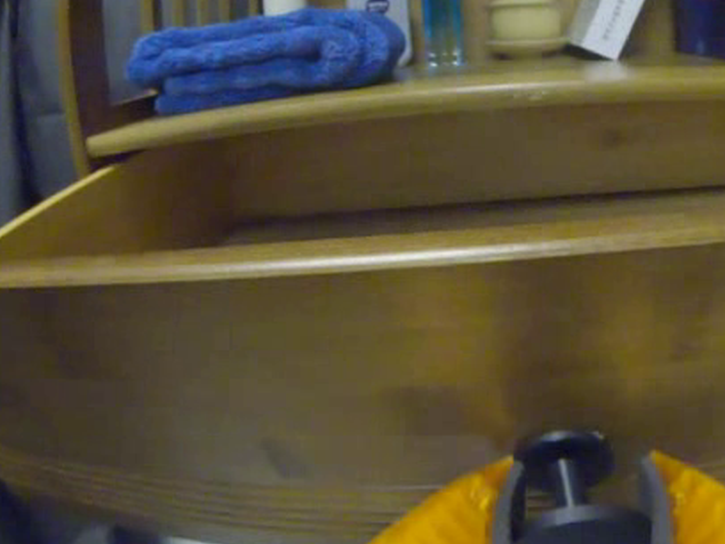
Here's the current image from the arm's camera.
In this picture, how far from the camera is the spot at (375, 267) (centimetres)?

14 cm

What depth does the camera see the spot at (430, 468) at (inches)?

6 in

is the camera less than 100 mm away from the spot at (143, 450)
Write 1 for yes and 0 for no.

0

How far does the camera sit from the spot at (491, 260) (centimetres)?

13 cm

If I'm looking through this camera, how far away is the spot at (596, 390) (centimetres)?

14 cm

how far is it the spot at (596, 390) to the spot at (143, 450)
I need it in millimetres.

155 mm

